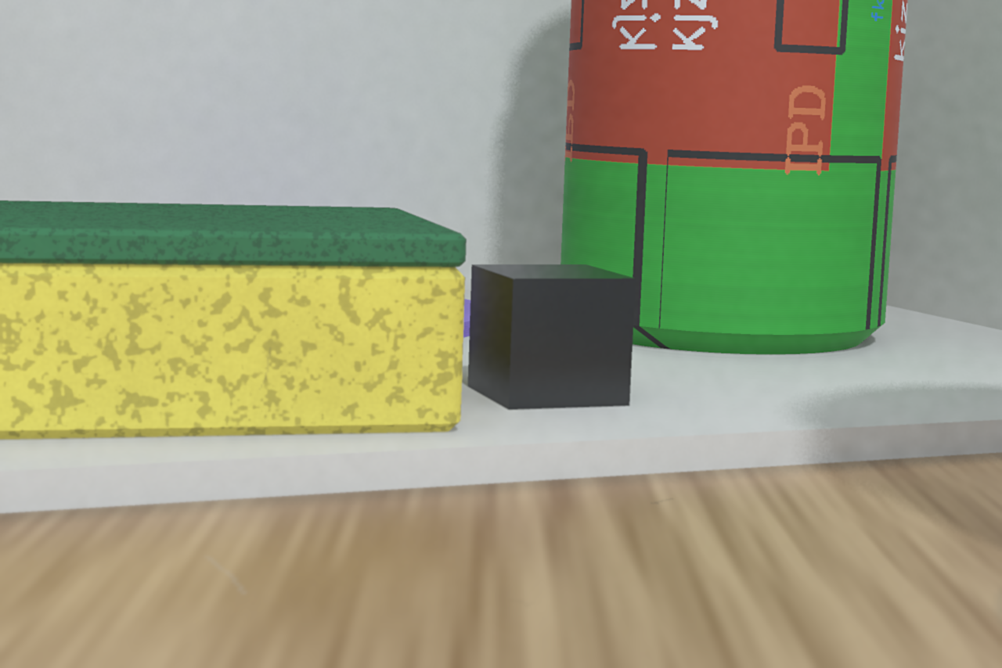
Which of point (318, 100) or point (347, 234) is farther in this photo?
point (318, 100)

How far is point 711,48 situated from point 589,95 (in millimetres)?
38

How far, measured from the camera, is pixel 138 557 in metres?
0.231

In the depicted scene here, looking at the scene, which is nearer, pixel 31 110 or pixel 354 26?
pixel 31 110

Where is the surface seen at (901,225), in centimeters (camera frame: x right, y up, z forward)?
(12.8, 3.5, 50.6)

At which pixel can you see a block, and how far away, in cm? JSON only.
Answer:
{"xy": [551, 335], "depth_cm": 31.6}

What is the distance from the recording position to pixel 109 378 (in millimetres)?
274

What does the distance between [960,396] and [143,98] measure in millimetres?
253

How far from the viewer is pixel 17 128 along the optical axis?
45.7cm

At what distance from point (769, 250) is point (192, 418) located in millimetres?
167

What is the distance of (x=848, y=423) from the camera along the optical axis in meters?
0.314

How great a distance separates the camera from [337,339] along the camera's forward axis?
0.283 metres

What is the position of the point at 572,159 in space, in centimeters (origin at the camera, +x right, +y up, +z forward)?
(1.9, 4.6, 41.8)

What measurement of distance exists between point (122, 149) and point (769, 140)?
19.6 centimetres

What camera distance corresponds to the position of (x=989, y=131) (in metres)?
0.466

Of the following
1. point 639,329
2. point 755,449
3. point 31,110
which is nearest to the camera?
point 755,449

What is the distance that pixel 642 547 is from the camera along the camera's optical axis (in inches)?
9.65

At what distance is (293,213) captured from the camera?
32.4cm
